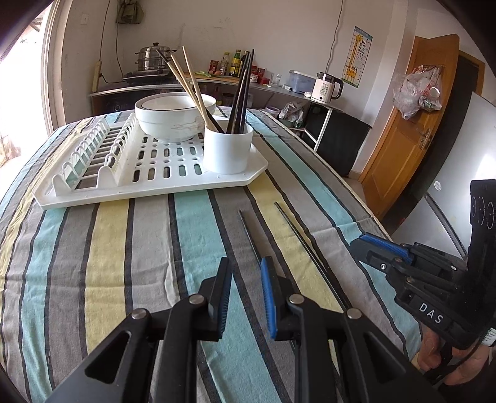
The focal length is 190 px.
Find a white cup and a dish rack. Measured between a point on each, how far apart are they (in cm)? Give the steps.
White cup: pixel (226, 153), depth ≈ 23.8 cm
Dish rack: pixel (109, 162), depth ≈ 20.2 cm
Gap in the image plane ≈ 15.8 cm
Depth gap = 23.8 - 20.2 = 3.6 cm
Distance = √(gap in the image plane² + depth gap²) = √(15.8² + 3.6²) = 16.2 cm
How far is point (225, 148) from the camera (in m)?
0.233
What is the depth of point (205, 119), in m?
0.234
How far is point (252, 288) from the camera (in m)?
0.164
